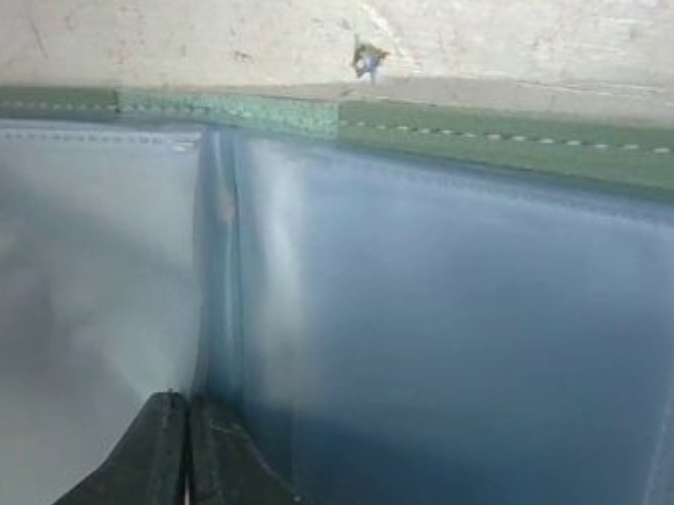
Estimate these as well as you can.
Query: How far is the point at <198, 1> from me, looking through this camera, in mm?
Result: 131 mm.
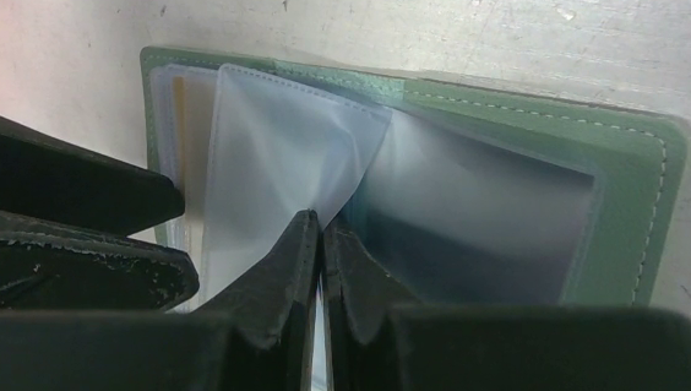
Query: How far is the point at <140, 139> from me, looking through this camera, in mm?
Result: 203 mm.
